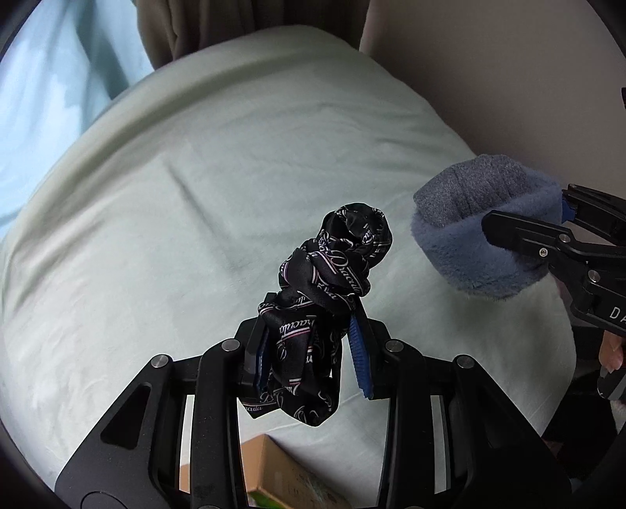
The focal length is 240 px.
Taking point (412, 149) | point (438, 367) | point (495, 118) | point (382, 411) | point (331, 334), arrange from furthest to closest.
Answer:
point (495, 118) > point (412, 149) > point (382, 411) > point (331, 334) > point (438, 367)

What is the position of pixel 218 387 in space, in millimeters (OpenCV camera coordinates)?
(-26, 40, 53)

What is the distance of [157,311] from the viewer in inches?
8.10

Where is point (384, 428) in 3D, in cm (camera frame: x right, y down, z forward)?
(7.6, 19.8, 18.8)

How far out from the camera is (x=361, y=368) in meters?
0.07

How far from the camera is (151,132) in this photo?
0.25 metres

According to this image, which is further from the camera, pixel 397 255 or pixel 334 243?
pixel 397 255

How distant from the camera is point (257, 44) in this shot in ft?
0.95

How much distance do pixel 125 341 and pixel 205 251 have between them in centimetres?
14.7

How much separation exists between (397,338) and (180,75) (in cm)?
44.5

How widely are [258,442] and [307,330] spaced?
186 mm

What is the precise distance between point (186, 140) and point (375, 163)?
242mm

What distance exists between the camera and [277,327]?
0.09 metres

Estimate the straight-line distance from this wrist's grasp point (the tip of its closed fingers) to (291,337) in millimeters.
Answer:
47

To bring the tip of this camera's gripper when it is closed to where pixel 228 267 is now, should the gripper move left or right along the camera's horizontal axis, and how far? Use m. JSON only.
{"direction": "left", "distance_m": 0.083}

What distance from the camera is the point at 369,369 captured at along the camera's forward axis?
6.8cm

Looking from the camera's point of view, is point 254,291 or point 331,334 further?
point 254,291

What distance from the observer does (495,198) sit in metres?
0.10

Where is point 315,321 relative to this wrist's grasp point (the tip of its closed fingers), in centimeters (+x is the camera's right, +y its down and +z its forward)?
(0.1, -0.4, -4.2)

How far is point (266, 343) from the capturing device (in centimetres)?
7.8

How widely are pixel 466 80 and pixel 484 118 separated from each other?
0.312ft

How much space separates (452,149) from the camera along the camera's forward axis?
29.5cm

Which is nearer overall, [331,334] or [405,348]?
[405,348]

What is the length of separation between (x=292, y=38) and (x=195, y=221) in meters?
0.35

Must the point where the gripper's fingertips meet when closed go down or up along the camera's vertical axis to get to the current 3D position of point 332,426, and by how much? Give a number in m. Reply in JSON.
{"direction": "down", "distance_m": 0.151}

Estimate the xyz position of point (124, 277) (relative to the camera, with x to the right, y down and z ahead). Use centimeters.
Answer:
(-21.5, 4.2, 21.0)

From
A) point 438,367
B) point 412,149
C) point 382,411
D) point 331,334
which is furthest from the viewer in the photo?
point 412,149
